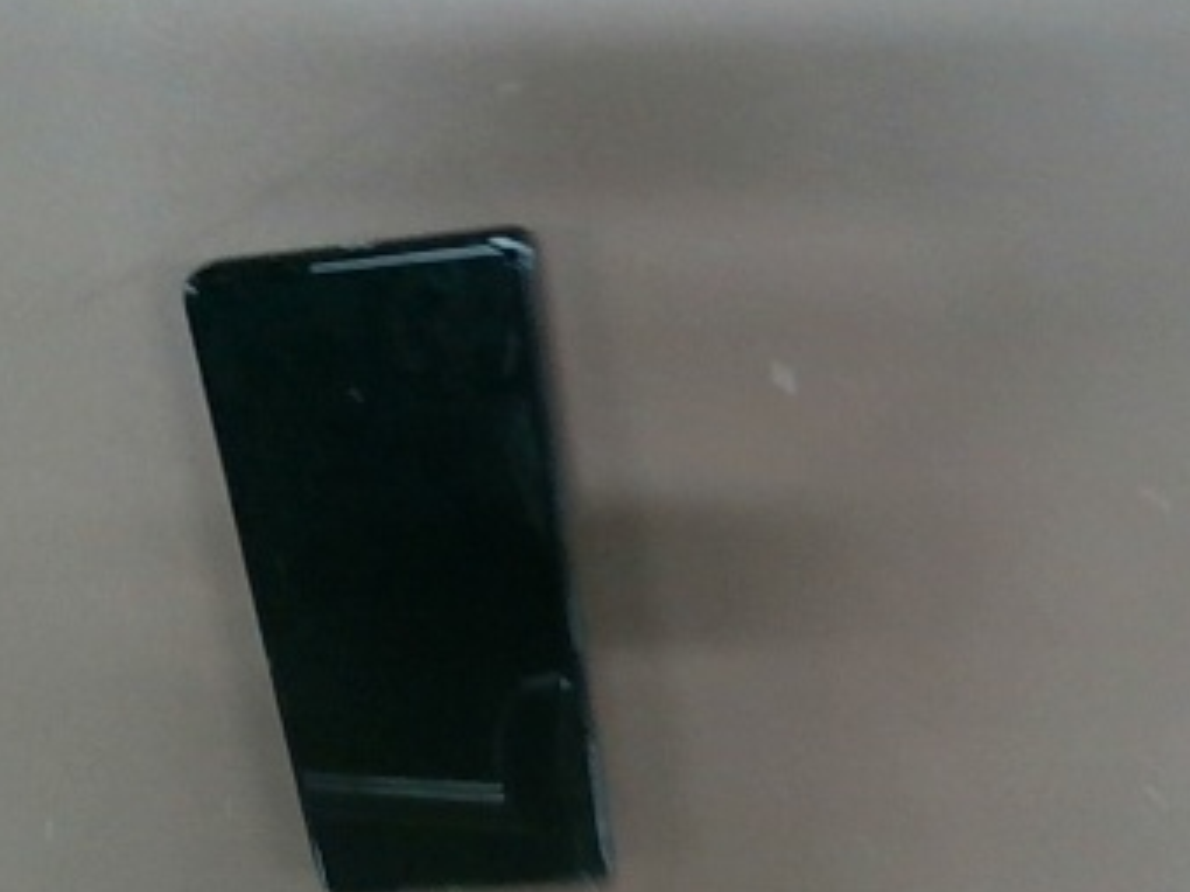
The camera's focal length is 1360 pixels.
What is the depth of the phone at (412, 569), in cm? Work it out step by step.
Real size ≈ 7.1 cm
Edges: (252, 589), (568, 551)
Size in the image = √((568 - 252)² + (589 - 551)²) = 318 px
Depth = focal length × real size / size in the image = 1360 × 7.1 / 318 = 30.4 cm
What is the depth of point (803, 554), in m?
0.310
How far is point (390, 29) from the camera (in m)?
0.266
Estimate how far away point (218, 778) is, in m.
0.331
